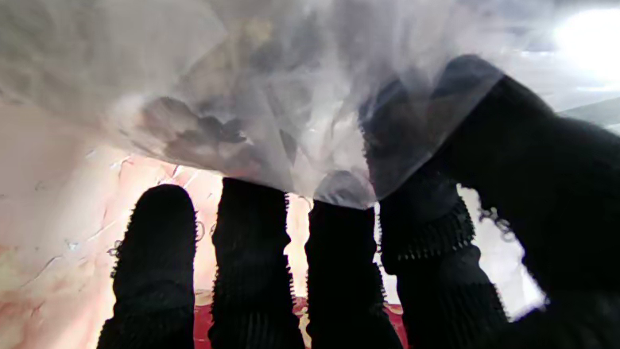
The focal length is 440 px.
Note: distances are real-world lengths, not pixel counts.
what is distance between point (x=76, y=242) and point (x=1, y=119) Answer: 2.7 inches.
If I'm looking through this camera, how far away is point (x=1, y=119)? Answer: 7.2 inches.
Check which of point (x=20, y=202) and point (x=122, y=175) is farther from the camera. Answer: Point (x=122, y=175).
